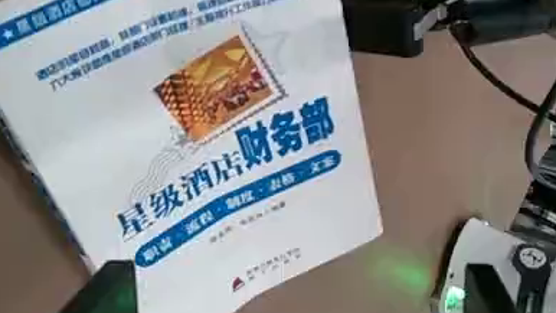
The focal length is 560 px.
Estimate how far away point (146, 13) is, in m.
0.262
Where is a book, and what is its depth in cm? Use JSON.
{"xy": [166, 74], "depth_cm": 27.7}
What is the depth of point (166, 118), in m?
0.285
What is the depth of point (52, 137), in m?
0.248
